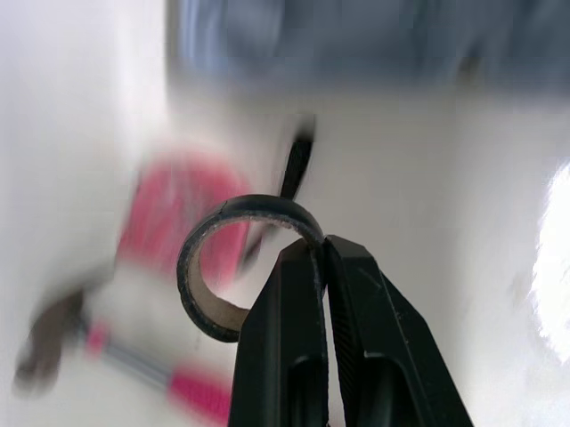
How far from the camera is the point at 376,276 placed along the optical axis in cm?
7.4

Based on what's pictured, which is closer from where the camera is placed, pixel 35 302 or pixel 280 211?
pixel 280 211

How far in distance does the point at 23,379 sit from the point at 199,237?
0.169 meters

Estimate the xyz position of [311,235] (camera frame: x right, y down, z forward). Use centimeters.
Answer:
(0.6, 0.5, 8.7)

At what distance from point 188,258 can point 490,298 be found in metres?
0.153

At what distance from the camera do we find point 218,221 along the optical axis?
86 millimetres

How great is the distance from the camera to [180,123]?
0.539 ft

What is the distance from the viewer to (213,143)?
16.4cm

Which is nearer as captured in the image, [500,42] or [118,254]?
[500,42]

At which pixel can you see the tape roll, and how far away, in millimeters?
(258,206), 85 millimeters

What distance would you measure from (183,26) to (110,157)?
7.0 cm

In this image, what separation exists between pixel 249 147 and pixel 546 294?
6.35 inches

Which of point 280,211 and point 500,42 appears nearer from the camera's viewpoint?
point 280,211

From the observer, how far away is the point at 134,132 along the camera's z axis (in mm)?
167

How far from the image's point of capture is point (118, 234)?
171mm

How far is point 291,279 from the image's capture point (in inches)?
2.91

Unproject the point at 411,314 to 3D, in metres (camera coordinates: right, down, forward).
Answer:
(0.024, 0.019, 0.067)

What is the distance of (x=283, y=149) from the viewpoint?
0.162m
